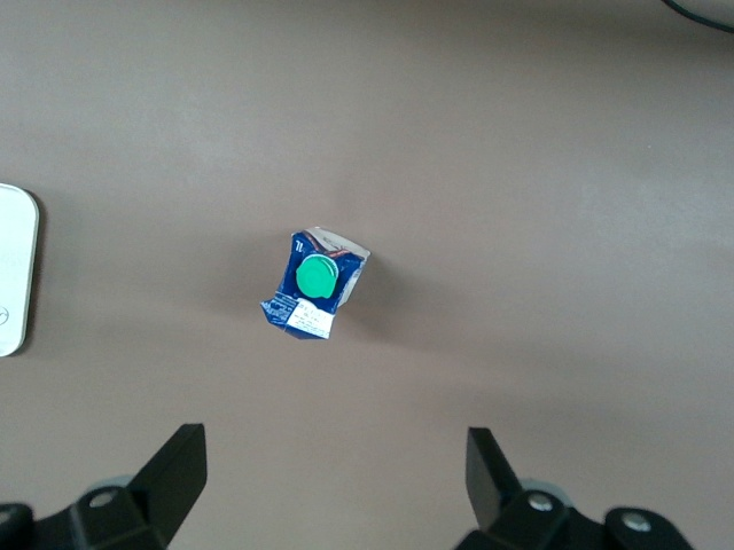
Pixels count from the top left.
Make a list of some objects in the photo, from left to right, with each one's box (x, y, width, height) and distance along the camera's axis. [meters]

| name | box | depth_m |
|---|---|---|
| white plastic device | [0, 183, 39, 173] | 0.544 |
| blue carton | [260, 227, 110, 112] | 0.344 |

